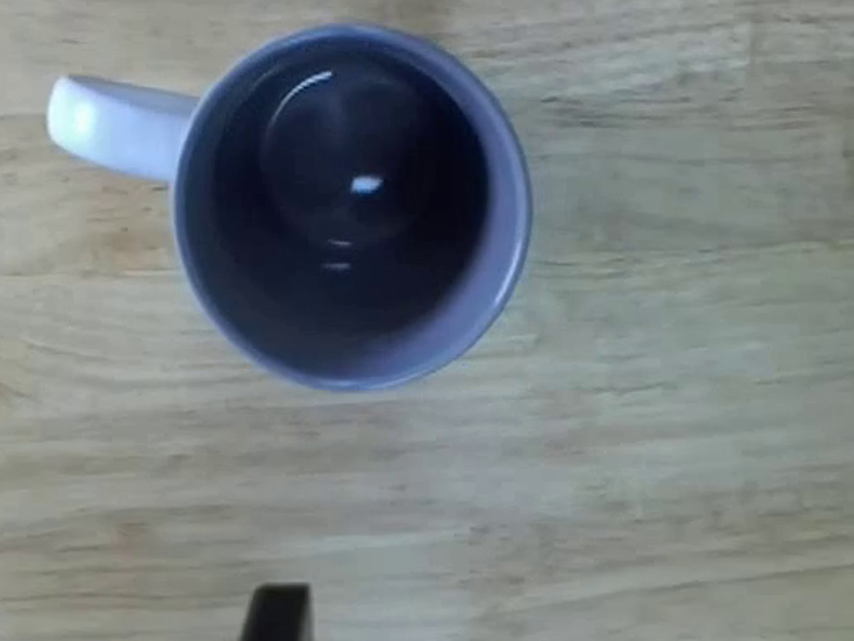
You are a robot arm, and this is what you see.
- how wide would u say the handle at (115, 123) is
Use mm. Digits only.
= 22
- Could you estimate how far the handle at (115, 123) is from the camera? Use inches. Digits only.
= 11.6
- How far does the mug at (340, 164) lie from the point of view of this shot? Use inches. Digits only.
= 15.6
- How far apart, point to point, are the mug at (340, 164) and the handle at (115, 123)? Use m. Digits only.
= 0.114
